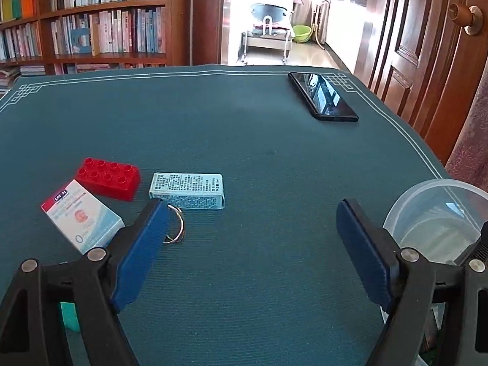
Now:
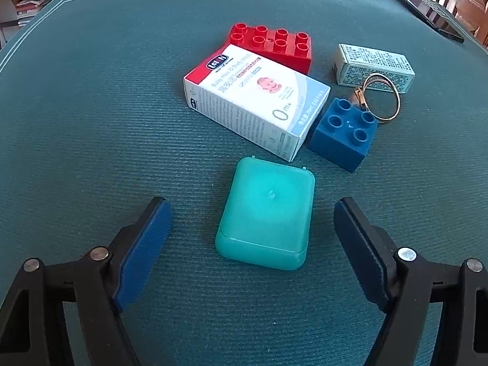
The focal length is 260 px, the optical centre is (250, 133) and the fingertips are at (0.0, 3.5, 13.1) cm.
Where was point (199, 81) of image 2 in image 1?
[47, 209]
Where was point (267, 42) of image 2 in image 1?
[100, 175]
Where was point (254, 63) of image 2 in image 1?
[79, 197]
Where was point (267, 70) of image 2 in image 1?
[84, 204]
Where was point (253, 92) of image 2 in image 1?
[70, 221]
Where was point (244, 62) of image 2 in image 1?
[74, 196]
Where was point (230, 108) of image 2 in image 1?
[58, 230]
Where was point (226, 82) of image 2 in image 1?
[59, 212]
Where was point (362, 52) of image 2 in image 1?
[172, 179]
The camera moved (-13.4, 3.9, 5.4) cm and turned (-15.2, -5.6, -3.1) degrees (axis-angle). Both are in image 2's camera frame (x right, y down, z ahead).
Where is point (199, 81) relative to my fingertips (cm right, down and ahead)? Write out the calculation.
Same point in image 1: (47, 209)
Lens distortion: too large to triangulate
Depth ≈ 14.3 cm
Right of the camera = (x − centre x) × depth / focal length = (199 − 250) × 14.3 / 260 = -2.8 cm
Down from the camera = (y − centre y) × depth / focal length = (81 − 133) × 14.3 / 260 = -2.9 cm
Offset = (right, down, depth) − fingertips = (-2.8, -2.9, 14.3) − (0.0, 3.5, 13.1) = (-2.8, -6.4, 1.2) cm
Between the fingers? no
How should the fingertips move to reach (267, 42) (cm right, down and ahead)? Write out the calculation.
Same point in image 1: (100, 175)
Lens distortion: too large to triangulate
Depth ≈ 18.3 cm
Right of the camera ≈ 1.2 cm
Down from the camera ≈ -6.7 cm
Offset = (right, down, depth) − fingertips = (1.2, -6.7, 18.3) − (0.0, 3.5, 13.1) = (1.2, -10.2, 5.2) cm
Between the fingers? no
